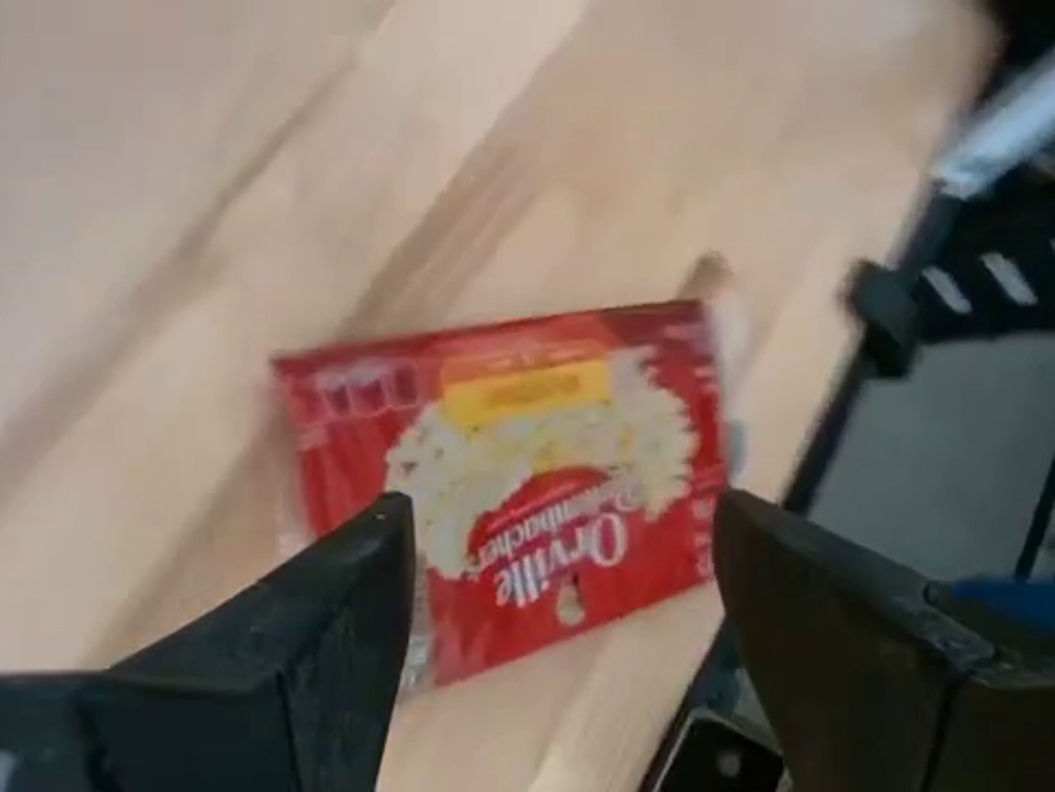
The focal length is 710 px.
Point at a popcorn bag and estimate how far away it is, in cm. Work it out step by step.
Position in the image: (532, 421)
Edge pixels: (489, 327), (548, 643)
Apparent size = sqrt((548 - 489)^2 + (643 - 327)^2) = 321 px
True size ≈ 10.1 cm
Distance = focal length * true size / apparent size = 710 * 10.1 / 321 = 22.3 cm
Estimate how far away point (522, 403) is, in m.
0.224
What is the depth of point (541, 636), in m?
0.224
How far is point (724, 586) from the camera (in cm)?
9.9
